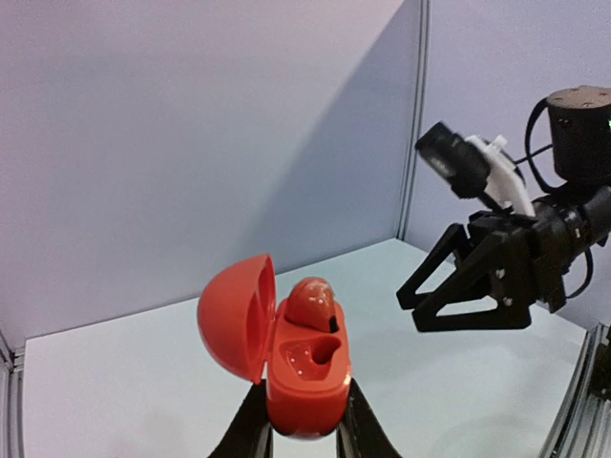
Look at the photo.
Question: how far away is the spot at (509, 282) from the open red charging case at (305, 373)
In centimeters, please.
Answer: 16.7

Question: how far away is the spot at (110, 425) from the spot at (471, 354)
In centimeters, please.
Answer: 64.8

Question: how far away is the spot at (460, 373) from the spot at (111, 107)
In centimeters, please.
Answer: 78.0

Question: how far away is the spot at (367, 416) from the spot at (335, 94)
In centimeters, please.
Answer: 78.5

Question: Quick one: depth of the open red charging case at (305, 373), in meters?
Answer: 0.072

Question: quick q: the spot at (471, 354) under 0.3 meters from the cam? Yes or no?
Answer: No.

